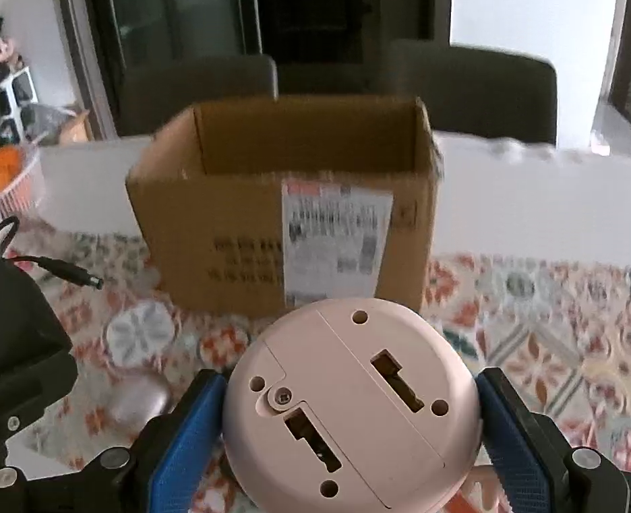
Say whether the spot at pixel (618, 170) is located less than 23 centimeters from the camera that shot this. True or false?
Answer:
False
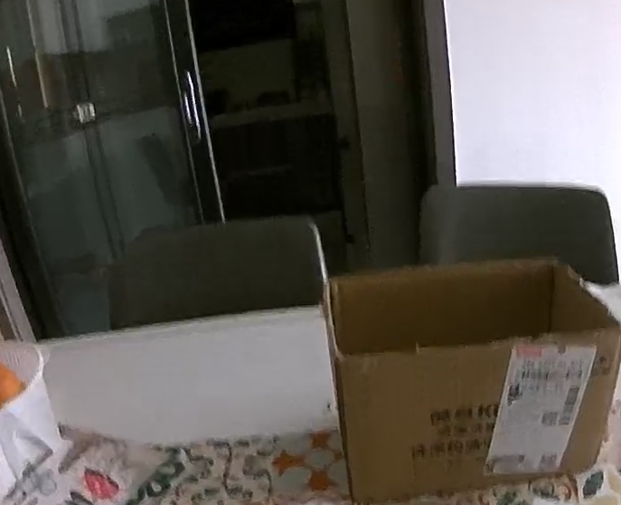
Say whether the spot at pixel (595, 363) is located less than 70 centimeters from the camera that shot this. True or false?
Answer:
True
